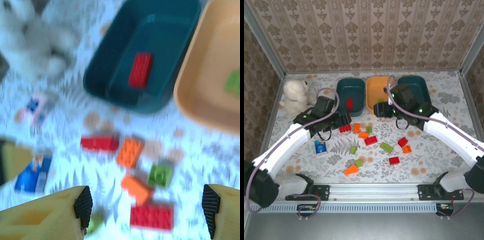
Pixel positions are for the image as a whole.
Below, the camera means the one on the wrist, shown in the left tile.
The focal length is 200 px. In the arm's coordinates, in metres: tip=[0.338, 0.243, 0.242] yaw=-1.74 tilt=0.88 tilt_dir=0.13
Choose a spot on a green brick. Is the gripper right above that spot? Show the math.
Green brick: at (238, 82)
Where the gripper would land: (197, 197)
Gap right in the image ≈ 0.084 m
Gap up in the image ≈ 0.166 m
Image right, in the arm's axes = (cos(yaw), sin(yaw)) = (cos(-1.74), sin(-1.74)) = (-0.168, -0.986)
Image up, in the arm's axes = (-sin(yaw), cos(yaw)) = (0.986, -0.168)
Move = gap right × image right + gap up × image up = 0.084 × (-0.168, -0.986) + 0.166 × (0.986, -0.168) = (0.150, -0.111) m
New position = tip + move = (0.338, 0.243) + (0.150, -0.111) = (0.488, 0.132) m
Length of the move = √(0.150² + (-0.111)²) = 0.187 m
Lined up (within 0.02 m)? 0.187 ≥ 0.02, so no
